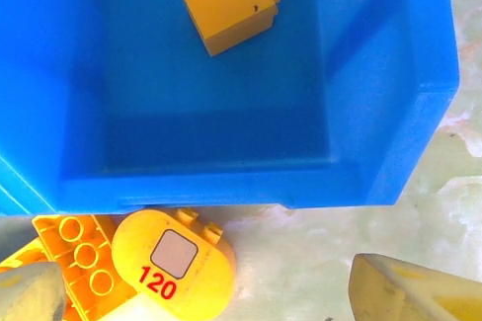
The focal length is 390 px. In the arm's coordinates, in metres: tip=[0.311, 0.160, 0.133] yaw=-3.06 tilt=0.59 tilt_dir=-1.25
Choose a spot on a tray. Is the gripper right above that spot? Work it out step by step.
Tray: pixel (177, 185)
Where the gripper would land: (241, 222)
Gap right in the image ≈ -0.022 m
Gap up in the image ≈ 0.022 m
Image right, in the arm's axes = (cos(yaw), sin(yaw)) = (cos(-3.06), sin(-3.06)) = (-0.997, -0.082)
Image up, in the arm's axes = (-sin(yaw), cos(yaw)) = (0.082, -0.997)
Move = gap right × image right + gap up × image up = -0.022 × (-0.997, -0.082) + 0.022 × (0.082, -0.997) = (0.024, -0.020) m
Target = tip + move = (0.311, 0.160) + (0.024, -0.020) = (0.335, 0.140) m
Distance to move = √(0.024² + (-0.020)²) = 0.031 m
Lined up (within 0.02 m)? 0.031 ≥ 0.02, so no
